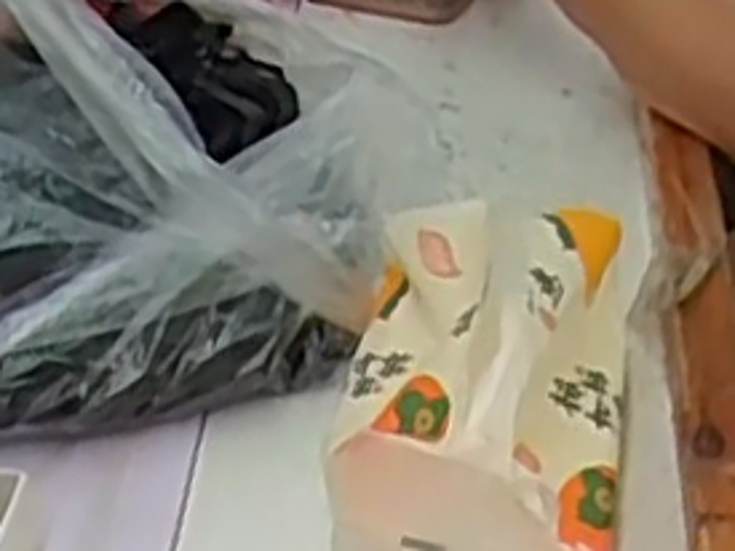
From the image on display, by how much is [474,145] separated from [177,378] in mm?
222

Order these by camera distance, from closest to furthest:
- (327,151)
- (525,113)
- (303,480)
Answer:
(303,480)
(327,151)
(525,113)

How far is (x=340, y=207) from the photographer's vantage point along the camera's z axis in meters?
0.616

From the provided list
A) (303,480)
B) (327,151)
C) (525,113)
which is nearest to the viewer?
(303,480)

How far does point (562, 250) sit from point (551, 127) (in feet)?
0.778

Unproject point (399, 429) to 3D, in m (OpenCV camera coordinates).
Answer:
(0.010, 0.050, 0.510)

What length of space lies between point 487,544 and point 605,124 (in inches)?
12.01

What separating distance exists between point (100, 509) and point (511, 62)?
374 millimetres

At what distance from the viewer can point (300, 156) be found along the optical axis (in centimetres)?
63.1

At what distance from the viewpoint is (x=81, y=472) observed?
0.567 meters

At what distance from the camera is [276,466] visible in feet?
1.891

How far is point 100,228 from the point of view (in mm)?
562

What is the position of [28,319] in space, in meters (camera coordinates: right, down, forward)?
(-0.124, 0.016, 0.559)

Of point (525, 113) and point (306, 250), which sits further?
point (525, 113)

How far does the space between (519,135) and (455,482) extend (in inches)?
12.72

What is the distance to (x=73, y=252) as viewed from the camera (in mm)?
568

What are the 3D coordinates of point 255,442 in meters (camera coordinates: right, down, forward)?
(-0.042, 0.063, 0.585)

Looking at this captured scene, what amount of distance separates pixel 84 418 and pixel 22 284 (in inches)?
2.18

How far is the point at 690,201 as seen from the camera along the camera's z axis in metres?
0.653

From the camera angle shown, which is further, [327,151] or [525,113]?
[525,113]

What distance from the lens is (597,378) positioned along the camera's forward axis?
0.558m

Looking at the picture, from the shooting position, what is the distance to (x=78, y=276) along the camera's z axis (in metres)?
0.578

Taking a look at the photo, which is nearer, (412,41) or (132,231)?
(132,231)
